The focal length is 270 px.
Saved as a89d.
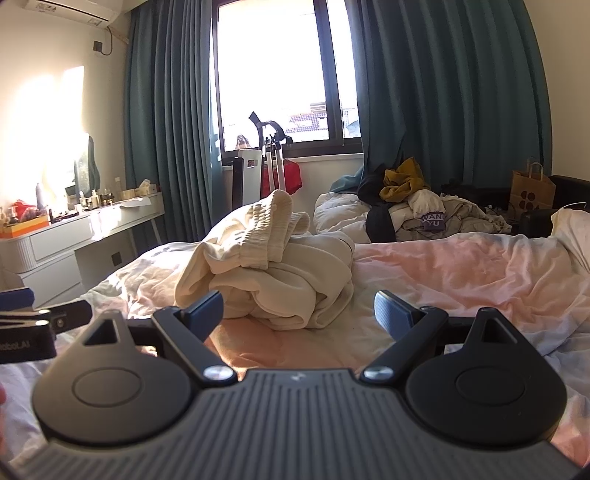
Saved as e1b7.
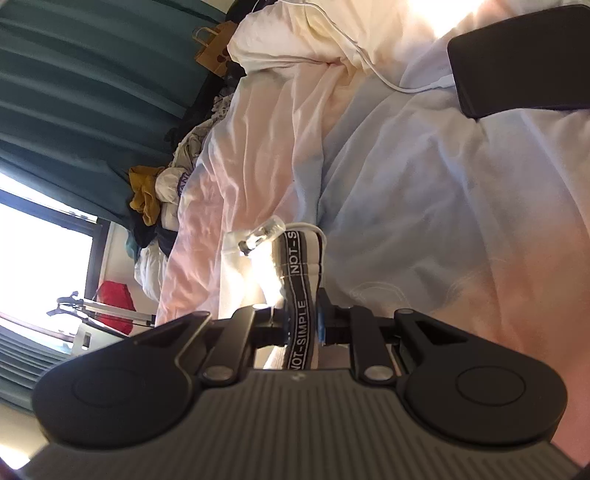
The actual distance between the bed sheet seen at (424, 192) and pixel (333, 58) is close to 26 cm.
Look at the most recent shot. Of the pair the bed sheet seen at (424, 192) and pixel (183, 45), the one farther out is pixel (183, 45).
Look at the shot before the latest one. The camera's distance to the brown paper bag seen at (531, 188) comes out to 111 cm.
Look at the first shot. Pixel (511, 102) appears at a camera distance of 123 cm.
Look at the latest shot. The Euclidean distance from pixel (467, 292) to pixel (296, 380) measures 13 cm.
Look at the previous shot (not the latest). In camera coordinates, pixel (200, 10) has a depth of 144 cm.
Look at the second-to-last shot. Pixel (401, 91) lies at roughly 135 cm from the camera.
